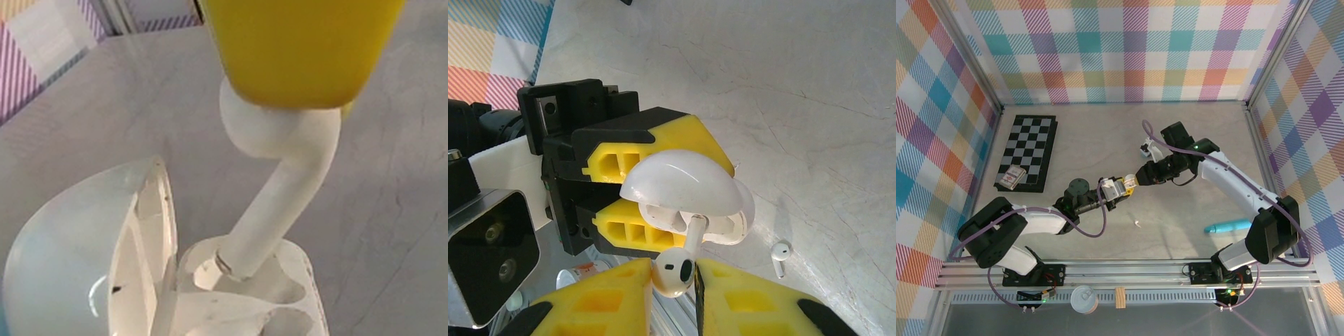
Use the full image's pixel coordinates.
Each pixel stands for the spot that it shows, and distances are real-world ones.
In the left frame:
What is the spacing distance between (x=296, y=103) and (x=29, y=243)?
34 millimetres

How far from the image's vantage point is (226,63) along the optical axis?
0.063 meters

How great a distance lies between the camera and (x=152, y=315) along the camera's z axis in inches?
2.89

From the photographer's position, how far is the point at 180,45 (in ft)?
2.190

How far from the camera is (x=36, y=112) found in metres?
0.643

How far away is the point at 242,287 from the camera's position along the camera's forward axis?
0.275ft

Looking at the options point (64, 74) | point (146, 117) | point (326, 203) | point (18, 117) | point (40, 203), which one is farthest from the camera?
point (64, 74)

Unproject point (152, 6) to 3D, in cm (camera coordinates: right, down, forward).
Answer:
(-10.1, -23.0, 81.4)

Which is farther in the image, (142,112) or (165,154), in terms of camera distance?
(142,112)

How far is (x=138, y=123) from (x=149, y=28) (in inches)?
13.73

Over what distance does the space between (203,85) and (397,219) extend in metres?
0.288

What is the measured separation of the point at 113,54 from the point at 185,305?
2.221 feet

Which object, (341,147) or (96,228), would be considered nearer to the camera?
(96,228)

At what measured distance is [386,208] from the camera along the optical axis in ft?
1.097

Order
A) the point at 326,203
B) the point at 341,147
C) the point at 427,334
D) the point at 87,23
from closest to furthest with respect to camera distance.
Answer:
the point at 427,334 → the point at 326,203 → the point at 341,147 → the point at 87,23

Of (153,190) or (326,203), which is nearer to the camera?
(153,190)

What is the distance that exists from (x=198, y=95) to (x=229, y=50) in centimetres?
48.7

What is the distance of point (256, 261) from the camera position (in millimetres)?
84

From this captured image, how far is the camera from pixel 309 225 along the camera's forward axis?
344mm

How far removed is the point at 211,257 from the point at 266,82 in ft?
0.115

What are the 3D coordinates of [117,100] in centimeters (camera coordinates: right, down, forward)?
(-10.9, -7.0, 59.3)

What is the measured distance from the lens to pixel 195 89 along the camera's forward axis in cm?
55.6

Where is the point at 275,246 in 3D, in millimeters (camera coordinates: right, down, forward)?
(8, 12, 83)
